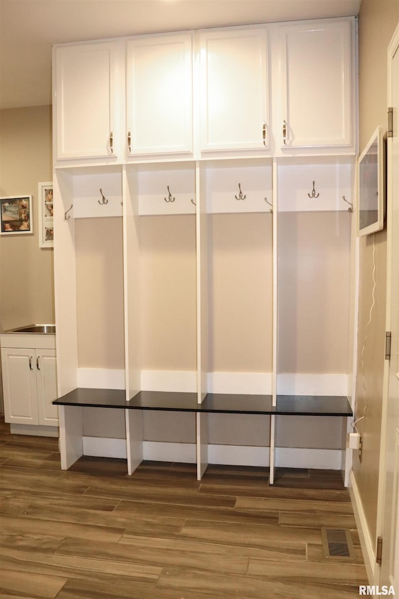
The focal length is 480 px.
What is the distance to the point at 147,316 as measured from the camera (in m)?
3.46

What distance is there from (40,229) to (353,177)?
2.67m

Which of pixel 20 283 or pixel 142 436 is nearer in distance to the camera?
pixel 142 436

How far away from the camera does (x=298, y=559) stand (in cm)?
235

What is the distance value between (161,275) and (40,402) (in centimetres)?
154

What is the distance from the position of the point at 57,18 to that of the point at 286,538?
10.4ft

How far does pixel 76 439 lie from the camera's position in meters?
3.55

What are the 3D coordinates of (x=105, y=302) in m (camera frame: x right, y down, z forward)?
(-0.69, 0.02, 3.55)

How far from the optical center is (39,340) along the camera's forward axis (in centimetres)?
392

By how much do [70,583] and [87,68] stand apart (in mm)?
2928

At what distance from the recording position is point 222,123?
2.96 metres

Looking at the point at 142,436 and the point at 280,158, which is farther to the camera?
the point at 142,436

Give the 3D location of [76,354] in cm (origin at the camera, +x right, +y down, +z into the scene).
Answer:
(-91, 41, 359)

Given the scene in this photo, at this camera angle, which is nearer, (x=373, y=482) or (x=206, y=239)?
(x=373, y=482)

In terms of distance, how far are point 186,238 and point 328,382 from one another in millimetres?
1373

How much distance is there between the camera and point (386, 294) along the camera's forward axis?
2.03m

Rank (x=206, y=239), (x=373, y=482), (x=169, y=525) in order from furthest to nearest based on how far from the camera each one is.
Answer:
(x=206, y=239), (x=169, y=525), (x=373, y=482)

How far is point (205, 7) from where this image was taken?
107 inches

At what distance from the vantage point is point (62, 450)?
3373 millimetres

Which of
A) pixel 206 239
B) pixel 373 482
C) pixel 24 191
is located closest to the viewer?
pixel 373 482

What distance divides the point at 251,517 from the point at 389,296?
61.4 inches

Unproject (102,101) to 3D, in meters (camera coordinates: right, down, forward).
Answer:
(-0.62, -1.27, 3.10)

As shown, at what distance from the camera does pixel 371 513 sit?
7.47 feet
